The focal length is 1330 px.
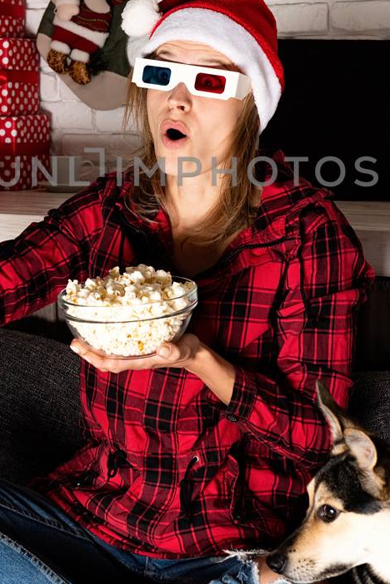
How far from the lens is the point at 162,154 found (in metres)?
1.88

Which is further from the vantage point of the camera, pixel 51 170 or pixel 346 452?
pixel 51 170

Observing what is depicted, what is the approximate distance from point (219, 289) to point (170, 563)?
1.22ft

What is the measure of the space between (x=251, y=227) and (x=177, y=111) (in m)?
0.19

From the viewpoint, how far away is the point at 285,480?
1828 mm

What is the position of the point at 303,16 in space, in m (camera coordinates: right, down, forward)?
(0.25, -0.62, 2.96)

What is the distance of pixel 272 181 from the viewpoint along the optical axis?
1.93 m

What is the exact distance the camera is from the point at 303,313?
5.86ft

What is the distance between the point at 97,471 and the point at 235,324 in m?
0.29

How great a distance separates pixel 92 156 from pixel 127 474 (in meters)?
1.46

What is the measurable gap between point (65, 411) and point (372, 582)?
852 mm

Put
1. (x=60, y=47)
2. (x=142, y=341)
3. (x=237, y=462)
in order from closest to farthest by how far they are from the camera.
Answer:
(x=142, y=341) → (x=237, y=462) → (x=60, y=47)

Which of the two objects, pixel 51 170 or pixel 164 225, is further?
pixel 51 170

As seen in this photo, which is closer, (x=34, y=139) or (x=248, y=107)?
(x=248, y=107)

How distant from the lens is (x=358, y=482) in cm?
156

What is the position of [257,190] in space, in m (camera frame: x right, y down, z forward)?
(0.09, -0.14, 1.88)

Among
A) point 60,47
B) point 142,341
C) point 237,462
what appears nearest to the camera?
point 142,341

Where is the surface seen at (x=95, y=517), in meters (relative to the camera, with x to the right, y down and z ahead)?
(-0.14, 0.31, 1.87)

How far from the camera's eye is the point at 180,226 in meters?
1.93

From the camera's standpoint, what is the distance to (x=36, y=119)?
3.17m

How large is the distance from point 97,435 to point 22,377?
1.62 feet

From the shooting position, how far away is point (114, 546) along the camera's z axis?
1844mm

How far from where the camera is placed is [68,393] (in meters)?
2.33
